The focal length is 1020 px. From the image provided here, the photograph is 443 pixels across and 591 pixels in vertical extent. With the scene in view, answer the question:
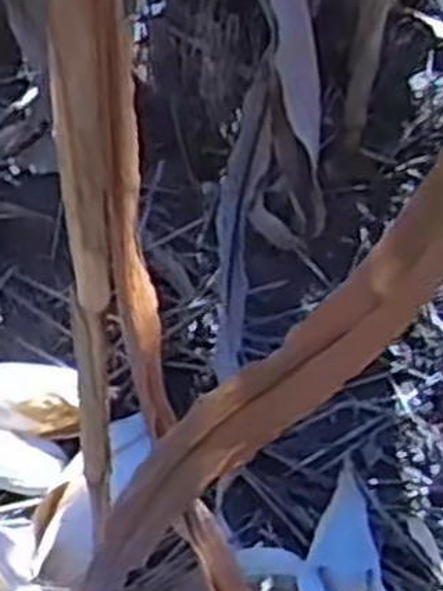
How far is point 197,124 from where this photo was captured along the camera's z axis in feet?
3.78

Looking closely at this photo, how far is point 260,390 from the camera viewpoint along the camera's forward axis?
0.59m

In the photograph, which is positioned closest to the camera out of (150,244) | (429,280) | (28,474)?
(429,280)

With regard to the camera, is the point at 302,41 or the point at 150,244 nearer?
the point at 302,41

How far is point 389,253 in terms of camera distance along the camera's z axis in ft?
1.59

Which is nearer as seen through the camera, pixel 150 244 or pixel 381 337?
pixel 381 337

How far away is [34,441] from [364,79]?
0.54 m

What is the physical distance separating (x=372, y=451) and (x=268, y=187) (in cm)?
28.4

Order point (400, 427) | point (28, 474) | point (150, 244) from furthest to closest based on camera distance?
point (150, 244) > point (400, 427) > point (28, 474)

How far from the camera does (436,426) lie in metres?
1.02

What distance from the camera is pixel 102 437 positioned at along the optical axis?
637mm

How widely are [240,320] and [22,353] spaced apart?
0.23m

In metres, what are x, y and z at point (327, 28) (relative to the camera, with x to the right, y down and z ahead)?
(0.118, -0.296, 1.174)

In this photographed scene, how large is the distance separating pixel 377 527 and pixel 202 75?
52.1cm

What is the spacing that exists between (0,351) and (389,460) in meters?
0.41

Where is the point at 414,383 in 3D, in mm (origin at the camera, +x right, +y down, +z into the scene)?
(200, 91, 1047)

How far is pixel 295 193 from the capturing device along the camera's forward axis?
1.00m

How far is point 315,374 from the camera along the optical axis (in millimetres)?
569

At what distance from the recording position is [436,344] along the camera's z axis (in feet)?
3.51

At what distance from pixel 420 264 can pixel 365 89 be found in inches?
28.54

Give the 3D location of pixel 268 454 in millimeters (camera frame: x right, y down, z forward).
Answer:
(46, 154, 974)

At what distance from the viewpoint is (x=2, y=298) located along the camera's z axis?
1.07 metres

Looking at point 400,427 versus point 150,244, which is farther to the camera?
point 150,244
